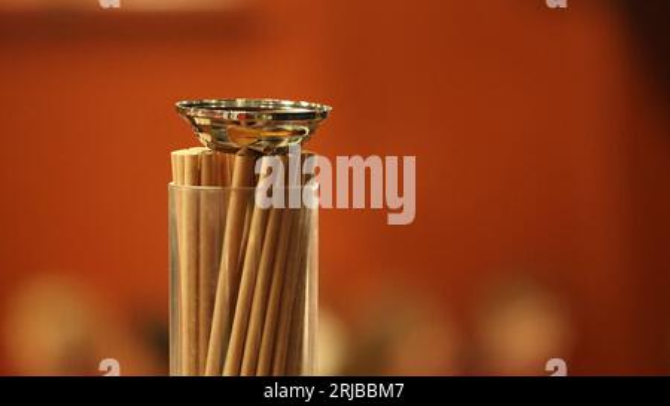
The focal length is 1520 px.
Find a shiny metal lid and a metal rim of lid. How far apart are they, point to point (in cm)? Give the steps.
Shiny metal lid: at (252, 122), depth ~ 73.0 cm
Metal rim of lid: at (253, 110), depth ~ 77.2 cm
Gap in the image plane ~ 0.8 cm
Depth gap = 77.2 - 73.0 = 4.2 cm
Total distance = sqrt(gap in the image plane**2 + depth gap**2) = sqrt(0.8**2 + 4.2**2) = 4.3 cm
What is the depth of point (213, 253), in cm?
73.4
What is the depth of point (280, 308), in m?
0.739
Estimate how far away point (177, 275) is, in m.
0.742
